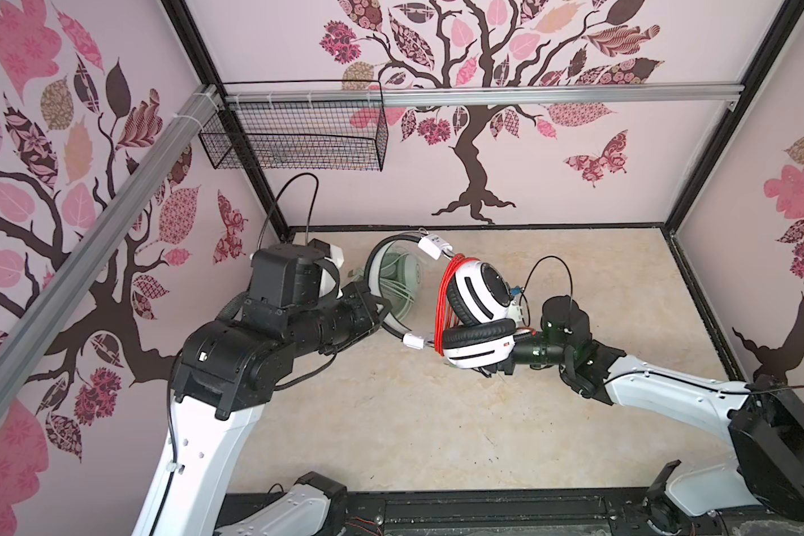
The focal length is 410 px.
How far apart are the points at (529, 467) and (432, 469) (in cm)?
19.3
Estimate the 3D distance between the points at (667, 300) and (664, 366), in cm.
19.7
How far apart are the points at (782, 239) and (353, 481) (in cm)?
101.1
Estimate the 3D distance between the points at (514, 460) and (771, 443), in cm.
49.7
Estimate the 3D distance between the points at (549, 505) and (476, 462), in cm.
15.7
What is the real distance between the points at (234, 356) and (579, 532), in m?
0.690
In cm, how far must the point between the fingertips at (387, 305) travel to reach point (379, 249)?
9.4
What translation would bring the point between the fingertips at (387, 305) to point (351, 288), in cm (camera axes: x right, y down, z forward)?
-2.6, -3.0, -10.2
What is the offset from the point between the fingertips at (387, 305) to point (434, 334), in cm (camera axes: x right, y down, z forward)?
7.7, 3.0, -8.4
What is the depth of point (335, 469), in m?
0.817
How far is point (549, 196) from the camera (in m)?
1.218
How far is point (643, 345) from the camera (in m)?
0.990
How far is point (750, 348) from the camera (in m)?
0.969
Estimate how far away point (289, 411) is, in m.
0.893
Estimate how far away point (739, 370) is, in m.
0.997
